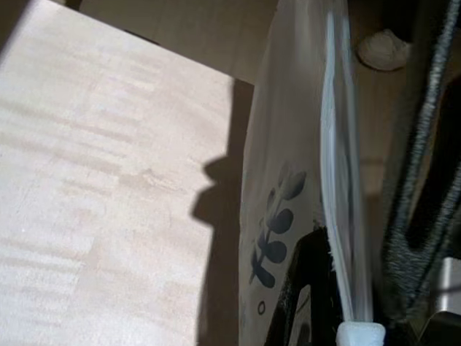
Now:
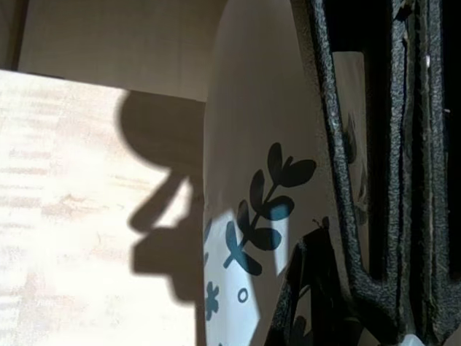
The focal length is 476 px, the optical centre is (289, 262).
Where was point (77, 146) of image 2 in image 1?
[167, 121]
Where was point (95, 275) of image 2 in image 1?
[159, 258]
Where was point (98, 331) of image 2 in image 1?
[152, 316]
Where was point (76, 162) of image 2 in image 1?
[163, 137]
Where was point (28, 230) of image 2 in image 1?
[103, 196]
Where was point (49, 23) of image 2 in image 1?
out of view
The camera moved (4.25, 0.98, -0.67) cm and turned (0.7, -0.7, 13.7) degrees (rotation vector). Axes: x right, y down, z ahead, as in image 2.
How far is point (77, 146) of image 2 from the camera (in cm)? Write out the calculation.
Match in image 1: (167, 121)
Lens distortion: small
Without the rotation = (167, 121) rotated by (-0.7, 0.7, -13.7) degrees = (145, 160)
Shift in x = 145 − 77 = 68 px
Pixels from centre = 145 − 289 = -144 px
Depth = (focal length × move right − pixels from centre × move ahead) ÷ shift = (476 × 4.25 − (-144) × (-0.67)) ÷ 68 = (2023 − 96.48) ÷ 68 = 1926.52 ÷ 68 = 28.3 cm
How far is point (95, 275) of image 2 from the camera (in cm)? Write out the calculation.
Match in image 1: (159, 258)
Lens distortion: small
Without the rotation = (159, 258) rotated by (-0.7, 0.7, -13.7) degrees = (169, 294)
Shift in x = 169 − 95 = 74 px
Pixels from centre = 169 − 289 = -120 px
Depth = (focal length × move right − pixels from centre × move ahead) ÷ shift = (476 × 4.25 − (-120) × (-0.67)) ÷ 74 = (2023 − 80.4) ÷ 74 = 1942.6 ÷ 74 = 26.3 cm
